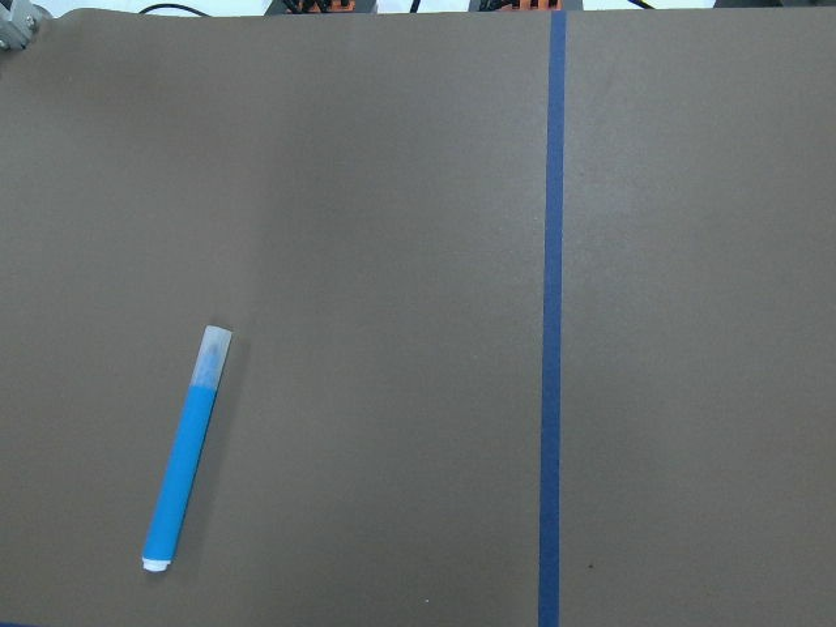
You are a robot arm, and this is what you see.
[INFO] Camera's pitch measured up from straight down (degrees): 17
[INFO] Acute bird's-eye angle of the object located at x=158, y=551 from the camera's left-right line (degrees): 80
